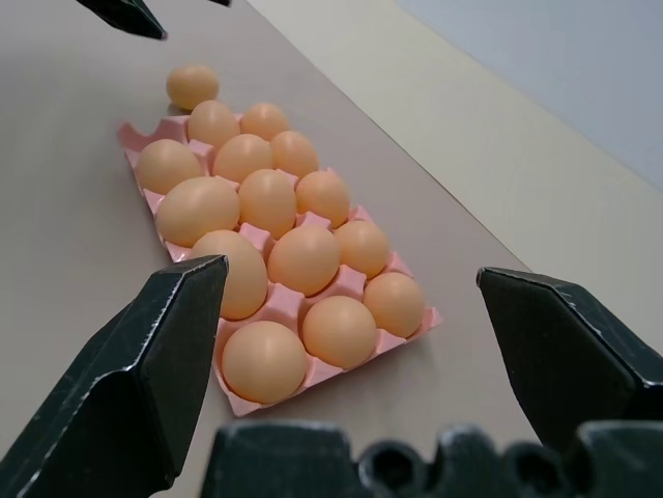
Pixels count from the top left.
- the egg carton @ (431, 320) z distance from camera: 0.26 metres
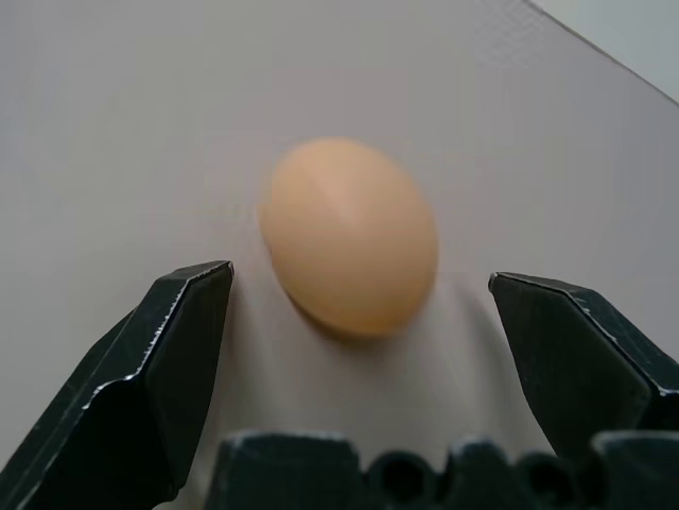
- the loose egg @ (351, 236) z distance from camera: 0.10 metres
